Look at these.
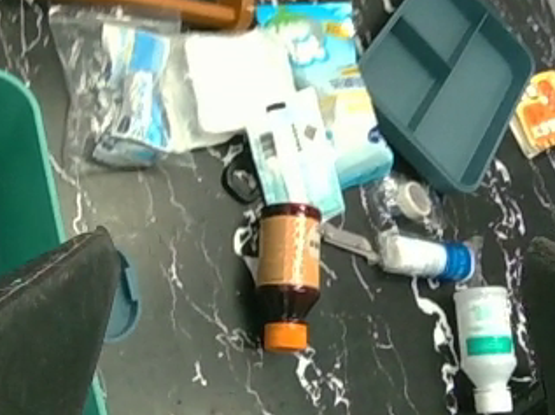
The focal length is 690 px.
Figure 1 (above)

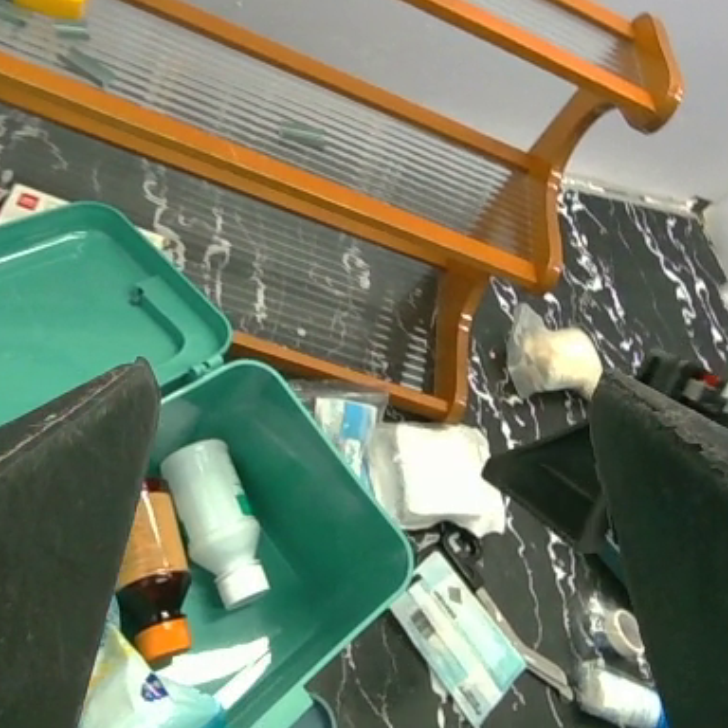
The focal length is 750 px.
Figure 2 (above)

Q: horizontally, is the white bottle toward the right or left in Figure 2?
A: left
